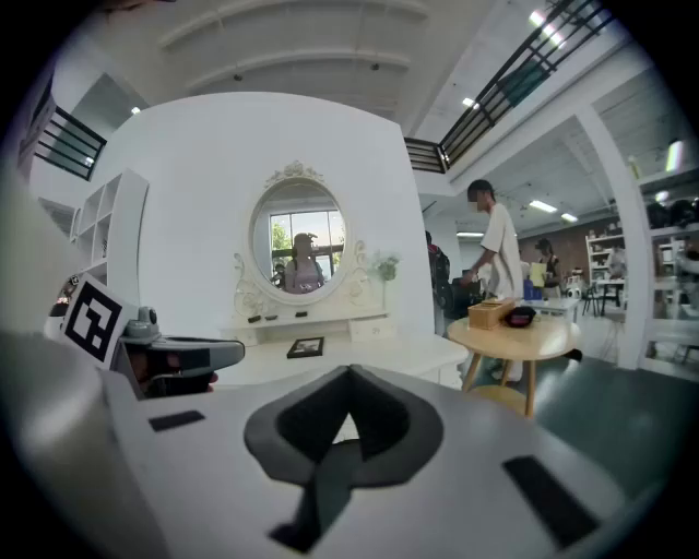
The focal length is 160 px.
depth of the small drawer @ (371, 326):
57 cm
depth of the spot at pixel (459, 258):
425 cm
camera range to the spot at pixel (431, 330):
84 cm
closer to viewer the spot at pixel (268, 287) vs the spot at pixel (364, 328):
the spot at pixel (364, 328)
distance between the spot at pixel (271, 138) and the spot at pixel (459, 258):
503 cm
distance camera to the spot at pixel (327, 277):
76 cm
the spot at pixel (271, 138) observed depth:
71 cm
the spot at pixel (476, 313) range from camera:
65 cm
